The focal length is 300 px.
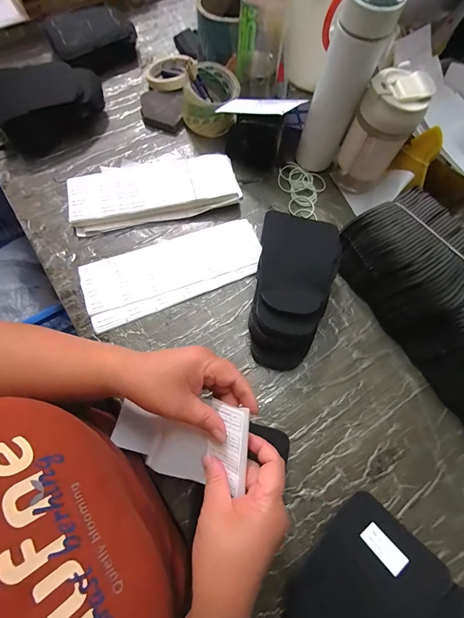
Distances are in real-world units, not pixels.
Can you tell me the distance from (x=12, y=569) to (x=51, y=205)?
1.505ft

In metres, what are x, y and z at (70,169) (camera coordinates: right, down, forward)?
(-0.268, -0.232, 0.499)

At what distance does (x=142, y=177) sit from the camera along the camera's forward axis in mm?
480

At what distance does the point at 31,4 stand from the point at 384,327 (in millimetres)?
848

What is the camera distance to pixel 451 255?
1.190 ft

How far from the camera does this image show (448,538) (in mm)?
347

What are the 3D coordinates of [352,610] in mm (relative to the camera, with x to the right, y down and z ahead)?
(117, 292, 291)

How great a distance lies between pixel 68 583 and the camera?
0.186m

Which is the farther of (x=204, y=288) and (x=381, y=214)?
(x=204, y=288)

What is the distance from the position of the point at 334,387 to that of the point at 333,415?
36 millimetres

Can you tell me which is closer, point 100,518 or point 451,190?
point 100,518

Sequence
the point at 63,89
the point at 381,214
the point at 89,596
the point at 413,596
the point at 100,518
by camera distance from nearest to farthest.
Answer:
1. the point at 89,596
2. the point at 100,518
3. the point at 413,596
4. the point at 381,214
5. the point at 63,89

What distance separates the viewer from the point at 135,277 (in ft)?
1.433

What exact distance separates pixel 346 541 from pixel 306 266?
1.015 ft

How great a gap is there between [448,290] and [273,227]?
217mm

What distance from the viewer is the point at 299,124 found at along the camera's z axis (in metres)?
0.514

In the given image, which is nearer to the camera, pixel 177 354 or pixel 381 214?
pixel 177 354

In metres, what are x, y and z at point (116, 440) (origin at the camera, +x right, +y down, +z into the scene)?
(-0.138, 0.158, 0.360)

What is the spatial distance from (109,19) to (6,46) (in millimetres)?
206

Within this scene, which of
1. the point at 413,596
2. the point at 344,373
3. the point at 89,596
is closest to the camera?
the point at 89,596

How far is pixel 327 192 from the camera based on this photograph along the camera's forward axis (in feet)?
1.675

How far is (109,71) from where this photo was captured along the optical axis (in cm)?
57.1

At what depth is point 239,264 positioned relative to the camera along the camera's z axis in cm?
45.4
